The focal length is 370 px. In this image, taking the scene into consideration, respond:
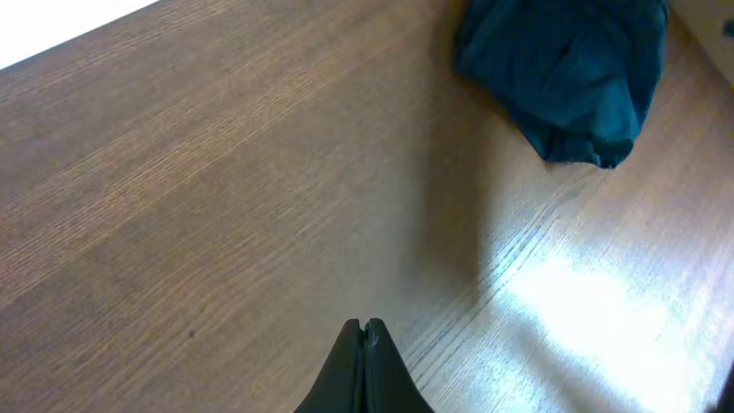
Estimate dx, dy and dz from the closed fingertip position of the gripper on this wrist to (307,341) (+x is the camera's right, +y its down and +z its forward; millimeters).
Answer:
(-50, 79, 217)

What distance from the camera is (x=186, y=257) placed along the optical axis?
0.967 feet

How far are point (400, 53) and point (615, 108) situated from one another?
242 mm

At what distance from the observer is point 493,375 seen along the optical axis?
0.36m

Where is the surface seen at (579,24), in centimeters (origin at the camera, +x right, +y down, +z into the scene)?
(25.1, -21.7, 43.8)

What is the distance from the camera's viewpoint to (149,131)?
1.000 feet

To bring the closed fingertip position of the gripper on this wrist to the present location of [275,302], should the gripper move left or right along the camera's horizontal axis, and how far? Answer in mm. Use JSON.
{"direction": "left", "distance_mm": 76}

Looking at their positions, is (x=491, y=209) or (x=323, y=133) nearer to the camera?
(x=323, y=133)

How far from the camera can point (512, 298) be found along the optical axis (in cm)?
38.8

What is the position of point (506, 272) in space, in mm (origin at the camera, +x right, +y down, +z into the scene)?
(145, 69, 392)

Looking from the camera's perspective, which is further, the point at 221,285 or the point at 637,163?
the point at 637,163

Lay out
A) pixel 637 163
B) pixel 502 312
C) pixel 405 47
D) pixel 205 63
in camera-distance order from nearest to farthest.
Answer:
1. pixel 205 63
2. pixel 502 312
3. pixel 405 47
4. pixel 637 163

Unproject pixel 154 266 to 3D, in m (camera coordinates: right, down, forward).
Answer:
(-0.165, 0.046, 0.286)

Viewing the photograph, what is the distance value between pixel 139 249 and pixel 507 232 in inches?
13.71

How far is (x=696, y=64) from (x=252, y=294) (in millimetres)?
756

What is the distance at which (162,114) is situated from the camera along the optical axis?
311 mm

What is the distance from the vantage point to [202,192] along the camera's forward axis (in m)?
0.31

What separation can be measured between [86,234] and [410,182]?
275 millimetres

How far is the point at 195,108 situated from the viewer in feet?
1.05

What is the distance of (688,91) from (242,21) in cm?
65.9

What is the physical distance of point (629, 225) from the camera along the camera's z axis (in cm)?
46.9

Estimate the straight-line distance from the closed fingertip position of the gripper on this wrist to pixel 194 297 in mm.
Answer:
241

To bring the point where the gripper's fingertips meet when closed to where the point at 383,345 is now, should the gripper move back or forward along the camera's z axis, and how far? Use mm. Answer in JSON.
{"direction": "back", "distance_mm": 19}

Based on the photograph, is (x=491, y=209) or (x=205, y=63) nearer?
(x=205, y=63)

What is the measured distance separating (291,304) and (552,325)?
0.28m

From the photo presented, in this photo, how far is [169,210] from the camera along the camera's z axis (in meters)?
0.30

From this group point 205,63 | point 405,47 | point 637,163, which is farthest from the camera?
point 637,163
